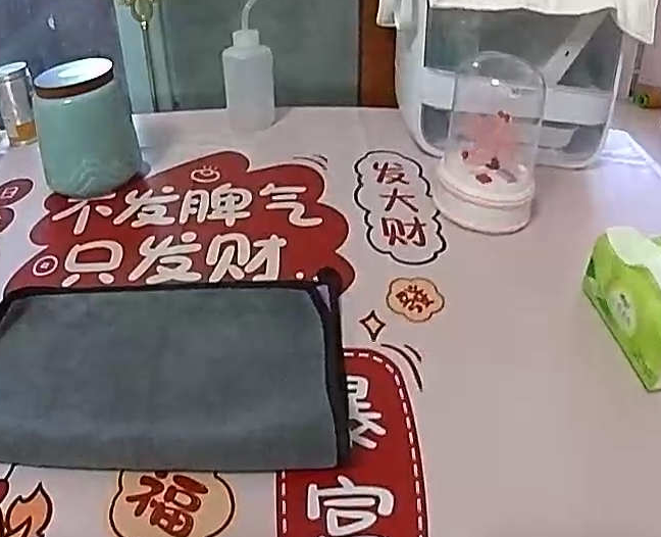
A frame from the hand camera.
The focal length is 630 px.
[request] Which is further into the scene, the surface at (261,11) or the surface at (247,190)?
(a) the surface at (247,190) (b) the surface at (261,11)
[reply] (b)
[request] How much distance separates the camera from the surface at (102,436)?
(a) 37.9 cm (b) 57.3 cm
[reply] (a)
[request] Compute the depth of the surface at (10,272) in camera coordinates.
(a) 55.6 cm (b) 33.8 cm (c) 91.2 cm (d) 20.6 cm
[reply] (a)
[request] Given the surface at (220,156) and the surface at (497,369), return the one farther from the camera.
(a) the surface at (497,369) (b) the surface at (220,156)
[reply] (b)
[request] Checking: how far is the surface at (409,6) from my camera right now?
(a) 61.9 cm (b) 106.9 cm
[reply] (a)
